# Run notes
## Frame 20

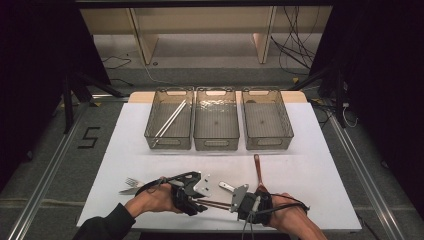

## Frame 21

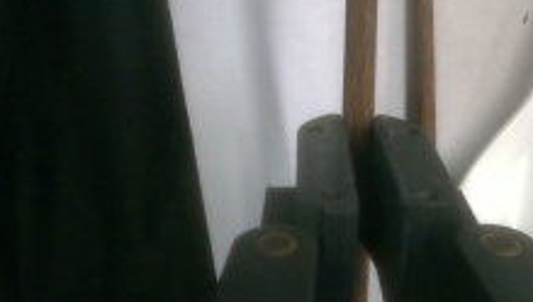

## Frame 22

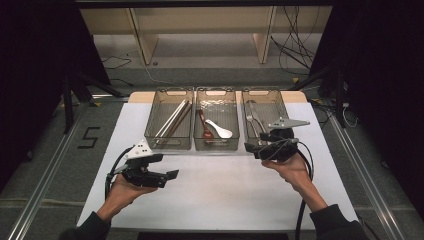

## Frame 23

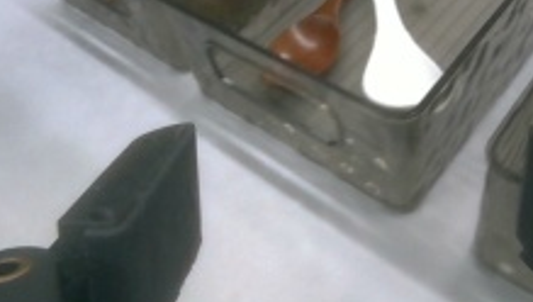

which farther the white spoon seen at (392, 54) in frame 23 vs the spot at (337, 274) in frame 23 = The white spoon seen at (392, 54) in frame 23.
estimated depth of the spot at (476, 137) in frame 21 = 0.151 m.
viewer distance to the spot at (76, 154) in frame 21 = 0.181 m.
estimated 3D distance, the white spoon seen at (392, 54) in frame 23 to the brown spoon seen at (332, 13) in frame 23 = 0.051 m.
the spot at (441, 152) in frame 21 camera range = 0.150 m.
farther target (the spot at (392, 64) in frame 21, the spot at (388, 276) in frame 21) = The spot at (392, 64) in frame 21.
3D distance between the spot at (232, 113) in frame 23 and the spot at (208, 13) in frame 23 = 0.060 m.
